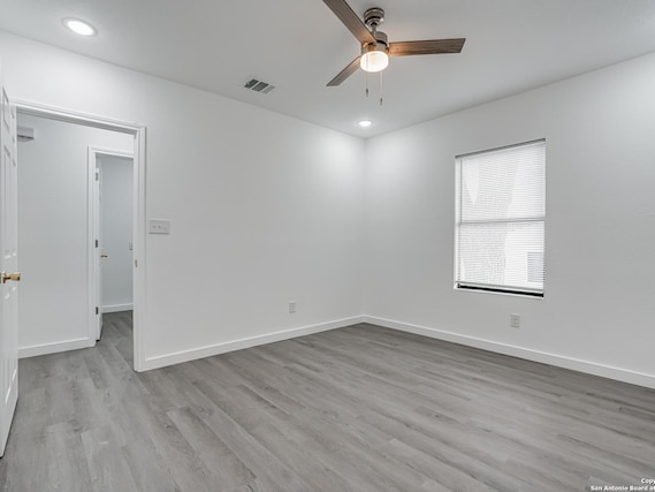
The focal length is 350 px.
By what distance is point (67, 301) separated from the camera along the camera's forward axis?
142 inches

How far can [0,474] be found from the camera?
65.8 inches

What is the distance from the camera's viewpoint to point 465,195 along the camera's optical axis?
403 centimetres

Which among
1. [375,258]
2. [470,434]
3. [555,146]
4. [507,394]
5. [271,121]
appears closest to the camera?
[470,434]

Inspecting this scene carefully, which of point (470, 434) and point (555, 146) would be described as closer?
point (470, 434)

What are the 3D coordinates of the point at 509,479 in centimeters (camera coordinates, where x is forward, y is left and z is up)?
(169, -87, -112)

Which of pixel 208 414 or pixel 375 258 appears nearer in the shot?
pixel 208 414

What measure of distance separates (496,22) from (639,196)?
1825 millimetres

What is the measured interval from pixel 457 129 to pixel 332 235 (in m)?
1.97

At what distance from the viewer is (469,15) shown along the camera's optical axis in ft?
7.60

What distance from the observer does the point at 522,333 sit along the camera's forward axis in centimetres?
350

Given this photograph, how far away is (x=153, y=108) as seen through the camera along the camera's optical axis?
10.3ft

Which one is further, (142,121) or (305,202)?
(305,202)

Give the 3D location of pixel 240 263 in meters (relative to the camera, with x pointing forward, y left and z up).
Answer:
(3.73, 0.94, -0.18)

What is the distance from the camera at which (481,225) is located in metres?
3.89

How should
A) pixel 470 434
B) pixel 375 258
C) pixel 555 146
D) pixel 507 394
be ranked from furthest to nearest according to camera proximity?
pixel 375 258
pixel 555 146
pixel 507 394
pixel 470 434

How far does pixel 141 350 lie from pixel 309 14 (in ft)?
9.72

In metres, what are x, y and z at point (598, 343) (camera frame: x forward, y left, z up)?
(3.05, -2.33, -0.84)

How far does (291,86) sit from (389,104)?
3.57 ft

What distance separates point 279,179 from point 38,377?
9.47ft

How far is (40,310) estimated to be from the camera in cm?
344

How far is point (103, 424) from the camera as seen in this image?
84.7 inches

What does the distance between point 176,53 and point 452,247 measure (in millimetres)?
3316
